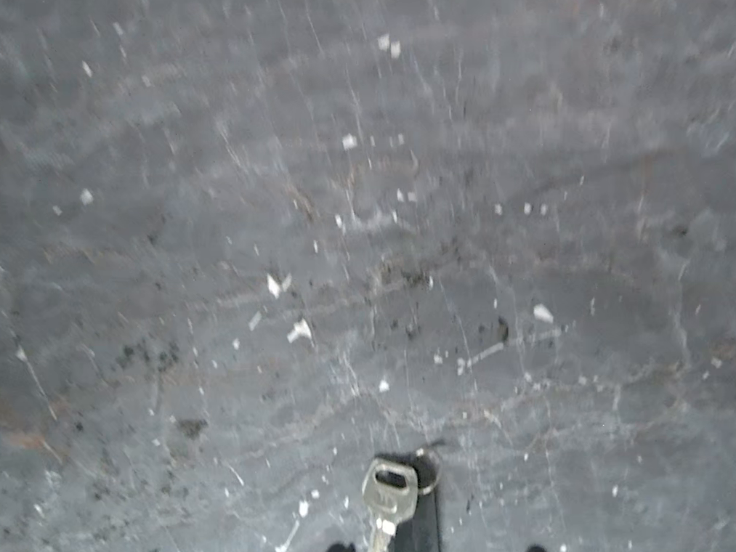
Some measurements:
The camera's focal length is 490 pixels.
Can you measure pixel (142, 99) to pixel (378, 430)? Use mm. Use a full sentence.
A straight line from pixel (142, 99) to pixel (378, 430) would be 205 mm long.
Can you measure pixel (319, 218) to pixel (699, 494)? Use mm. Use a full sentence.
A straight line from pixel (319, 218) to pixel (699, 494) would be 202 mm long.
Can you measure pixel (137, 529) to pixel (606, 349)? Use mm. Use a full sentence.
A straight line from pixel (137, 529) to pixel (606, 349) would be 220 mm long.
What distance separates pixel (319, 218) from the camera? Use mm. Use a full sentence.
The z-distance from the camera to pixel (319, 218) is 244 mm.
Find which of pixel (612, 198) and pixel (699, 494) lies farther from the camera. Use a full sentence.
Of pixel (612, 198) and pixel (699, 494), the more remote from the camera is pixel (612, 198).
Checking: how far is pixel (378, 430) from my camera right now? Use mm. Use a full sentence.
Relative to the camera, pixel (378, 430) sits at a depth of 216 mm.
